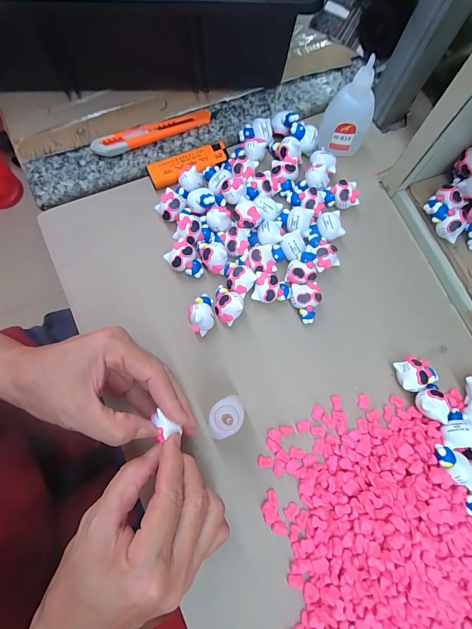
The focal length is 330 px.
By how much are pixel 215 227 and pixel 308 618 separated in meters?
0.314

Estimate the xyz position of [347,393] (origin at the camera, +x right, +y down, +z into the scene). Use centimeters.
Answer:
(9.6, 6.8, 28.3)

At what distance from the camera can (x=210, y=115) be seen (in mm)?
342

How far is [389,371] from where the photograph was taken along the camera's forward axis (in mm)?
290

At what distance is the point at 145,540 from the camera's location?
0.577 feet

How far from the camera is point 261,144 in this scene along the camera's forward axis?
12.50 inches

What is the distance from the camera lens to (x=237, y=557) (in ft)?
0.812

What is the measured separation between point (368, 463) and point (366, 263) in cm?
17.7

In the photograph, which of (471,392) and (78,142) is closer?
(471,392)

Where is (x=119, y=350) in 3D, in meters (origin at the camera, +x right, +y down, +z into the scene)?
(-0.078, 0.024, 0.221)

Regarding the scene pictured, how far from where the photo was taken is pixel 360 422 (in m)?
0.275

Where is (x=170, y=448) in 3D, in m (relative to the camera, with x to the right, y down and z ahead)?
(-0.043, 0.089, 0.218)

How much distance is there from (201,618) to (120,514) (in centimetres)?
11.5

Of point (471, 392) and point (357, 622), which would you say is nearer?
point (357, 622)

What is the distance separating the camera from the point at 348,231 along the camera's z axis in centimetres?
32.2

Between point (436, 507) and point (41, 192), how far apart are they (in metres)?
0.420

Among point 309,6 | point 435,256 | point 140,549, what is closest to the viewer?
point 140,549

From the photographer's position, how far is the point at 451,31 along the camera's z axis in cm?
27.3

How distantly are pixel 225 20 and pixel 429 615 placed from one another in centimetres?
46.4

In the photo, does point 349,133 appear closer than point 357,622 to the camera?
No

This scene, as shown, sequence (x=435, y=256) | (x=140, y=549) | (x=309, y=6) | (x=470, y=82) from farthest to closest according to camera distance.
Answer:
(x=435, y=256), (x=309, y=6), (x=470, y=82), (x=140, y=549)

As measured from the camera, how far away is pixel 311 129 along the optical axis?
32.9 centimetres

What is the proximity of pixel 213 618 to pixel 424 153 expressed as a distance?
1.299ft
